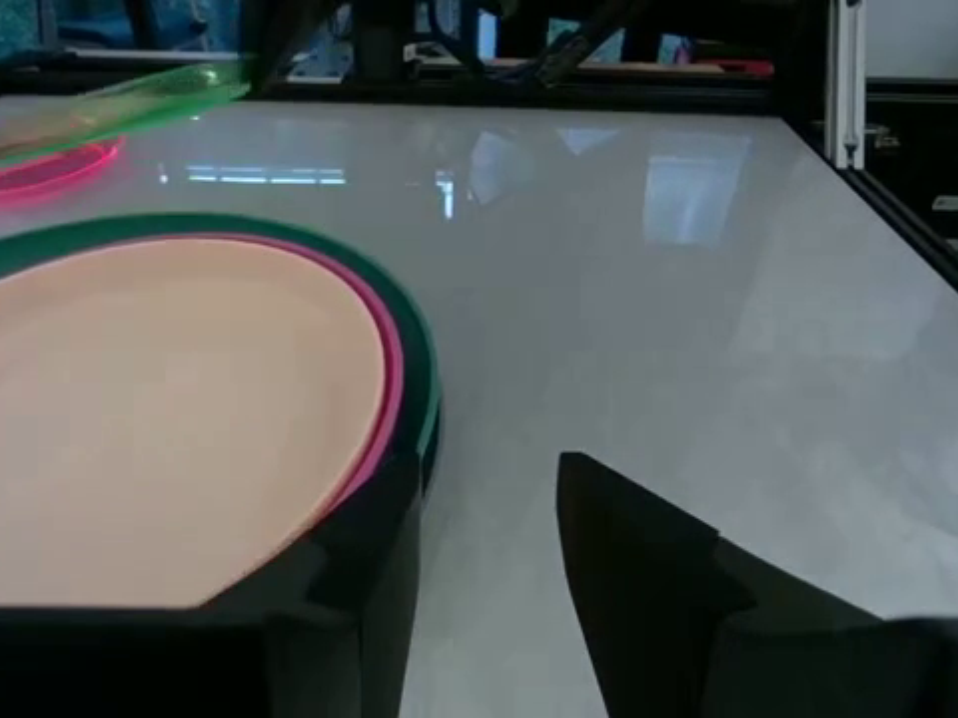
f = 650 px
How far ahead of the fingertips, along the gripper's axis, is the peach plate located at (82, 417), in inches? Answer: 4.9
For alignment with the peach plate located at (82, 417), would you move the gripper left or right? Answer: left
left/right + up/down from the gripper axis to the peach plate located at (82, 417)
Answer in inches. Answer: 5.5 to the left; 1.8 down
